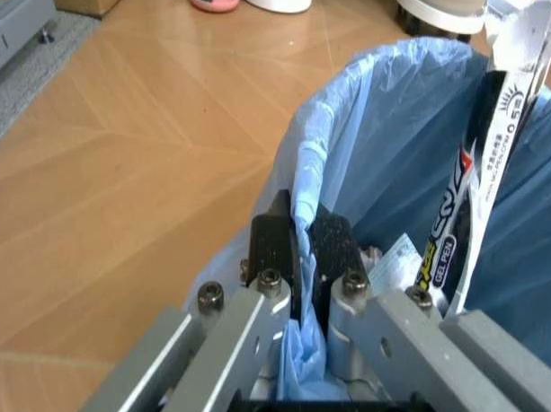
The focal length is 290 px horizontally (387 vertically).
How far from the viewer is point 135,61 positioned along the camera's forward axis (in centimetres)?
86.3

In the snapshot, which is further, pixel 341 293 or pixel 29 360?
pixel 29 360

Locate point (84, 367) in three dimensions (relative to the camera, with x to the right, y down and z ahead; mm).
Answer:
(-283, 180, 422)

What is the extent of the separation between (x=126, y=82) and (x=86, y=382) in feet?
2.017

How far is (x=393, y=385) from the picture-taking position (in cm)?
7.7

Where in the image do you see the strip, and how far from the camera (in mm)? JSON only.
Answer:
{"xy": [475, 171], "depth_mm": 164}

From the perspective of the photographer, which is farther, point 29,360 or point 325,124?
point 29,360

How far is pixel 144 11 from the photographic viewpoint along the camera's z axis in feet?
3.423

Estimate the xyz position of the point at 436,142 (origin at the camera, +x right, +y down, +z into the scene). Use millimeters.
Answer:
(111, -33, 201)

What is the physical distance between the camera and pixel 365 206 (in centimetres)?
24.0

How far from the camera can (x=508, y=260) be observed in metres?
0.214

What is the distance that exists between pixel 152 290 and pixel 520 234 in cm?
49.6

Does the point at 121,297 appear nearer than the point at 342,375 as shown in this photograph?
No

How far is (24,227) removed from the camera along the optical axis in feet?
1.724

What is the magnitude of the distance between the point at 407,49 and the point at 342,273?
0.118 metres

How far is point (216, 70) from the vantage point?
903 millimetres

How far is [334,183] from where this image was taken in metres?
0.195

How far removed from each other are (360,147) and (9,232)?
0.632 metres
